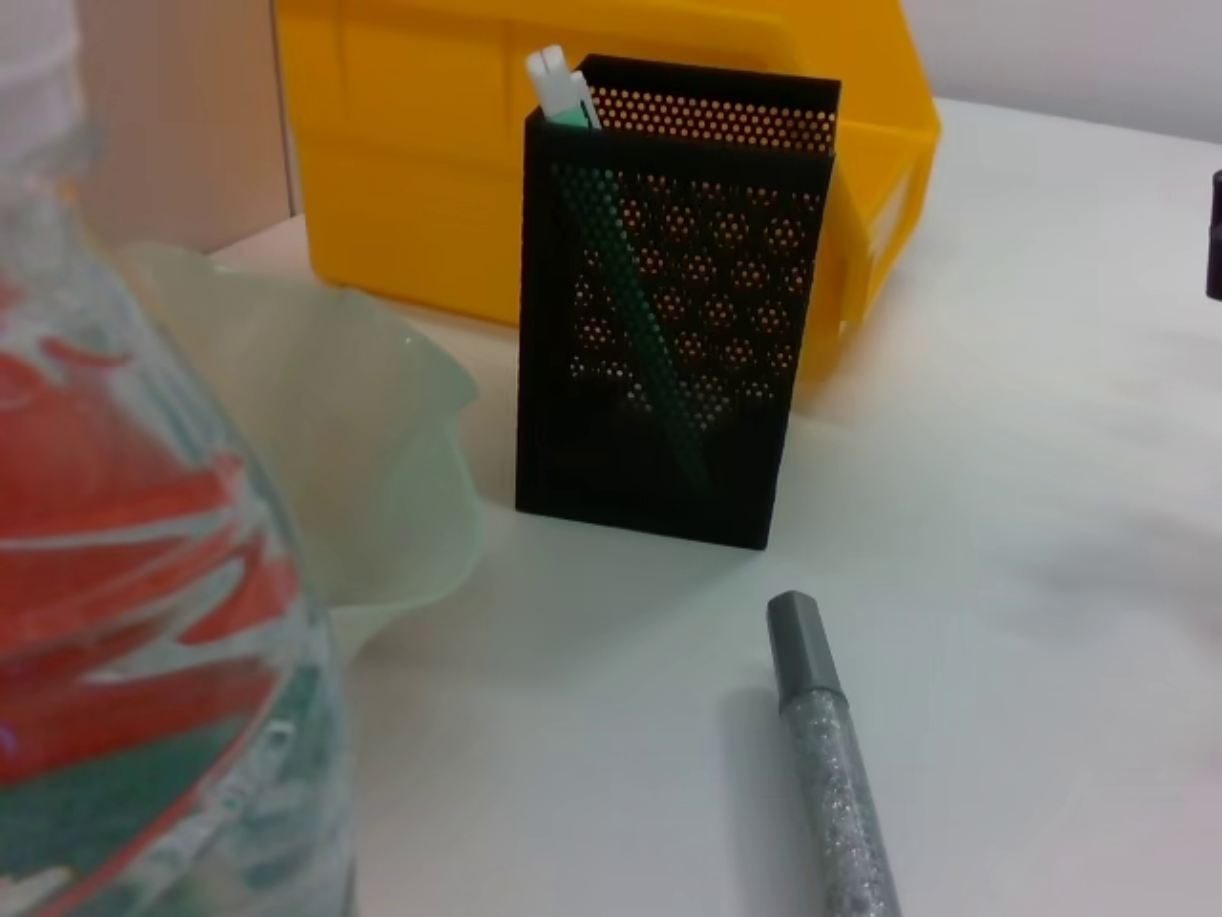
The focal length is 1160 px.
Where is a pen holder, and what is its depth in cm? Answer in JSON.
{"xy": [673, 220], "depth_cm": 27.6}
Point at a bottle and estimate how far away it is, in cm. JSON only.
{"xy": [176, 734], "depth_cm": 9.2}
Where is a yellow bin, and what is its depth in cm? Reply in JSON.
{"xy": [409, 90], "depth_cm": 38.7}
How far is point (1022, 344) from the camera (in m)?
0.440
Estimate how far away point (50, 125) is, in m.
0.079
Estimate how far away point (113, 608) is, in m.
0.086
